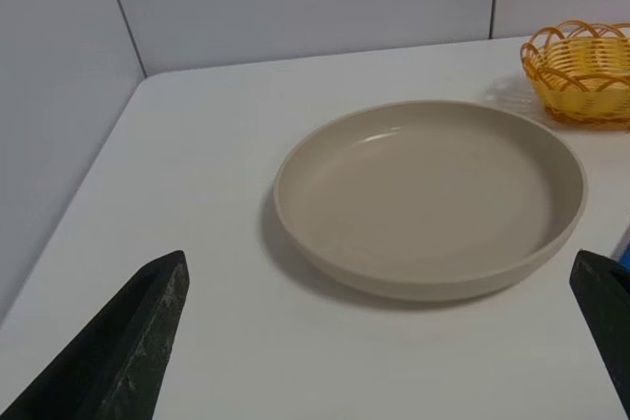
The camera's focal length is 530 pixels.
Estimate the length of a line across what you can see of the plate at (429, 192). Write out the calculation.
Real span ≈ 20.1 cm
Edges: (274, 201), (584, 201)
Span in pixels = 584 - 274 = 310 px
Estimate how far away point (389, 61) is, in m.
0.573
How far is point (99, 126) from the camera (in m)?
0.508
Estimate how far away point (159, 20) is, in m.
0.595
